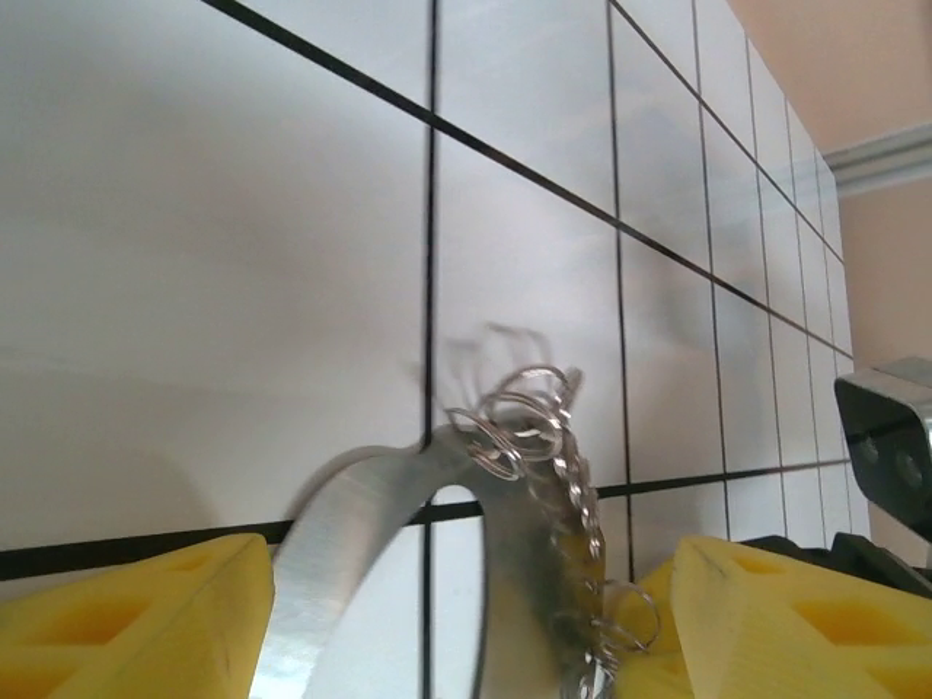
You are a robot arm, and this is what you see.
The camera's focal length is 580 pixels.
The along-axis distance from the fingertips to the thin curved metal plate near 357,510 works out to 25 millimeters.
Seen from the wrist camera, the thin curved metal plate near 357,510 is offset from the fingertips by 24 millimeters left.
